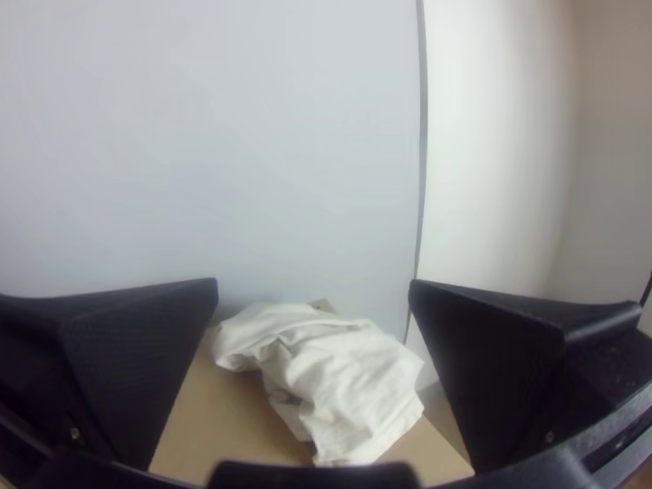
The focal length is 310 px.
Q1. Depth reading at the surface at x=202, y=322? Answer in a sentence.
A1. That's 94 mm.

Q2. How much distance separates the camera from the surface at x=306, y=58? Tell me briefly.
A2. About 462 mm.

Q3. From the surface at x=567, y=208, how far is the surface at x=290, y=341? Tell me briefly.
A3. Roughly 1406 mm.

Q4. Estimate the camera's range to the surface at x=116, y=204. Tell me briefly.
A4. Roughly 431 mm.

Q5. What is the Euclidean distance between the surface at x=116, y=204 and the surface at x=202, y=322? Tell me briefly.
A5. Around 466 mm.

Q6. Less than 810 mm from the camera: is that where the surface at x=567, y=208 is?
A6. No.

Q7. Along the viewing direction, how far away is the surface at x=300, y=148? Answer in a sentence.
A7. I'd say 529 mm.

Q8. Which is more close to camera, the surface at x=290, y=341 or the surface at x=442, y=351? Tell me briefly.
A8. The surface at x=442, y=351, I think.

